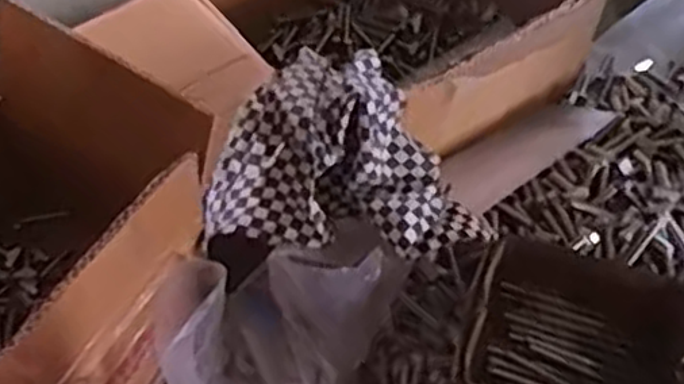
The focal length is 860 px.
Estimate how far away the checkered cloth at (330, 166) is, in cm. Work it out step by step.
Opposite edges: (202, 232), (493, 232)
Real size ≈ 23.5 cm
Size in the image = 493 - 202 = 291 px
Distance = focal length * real size / size in the image = 860 * 23.5 / 291 = 69.5 cm
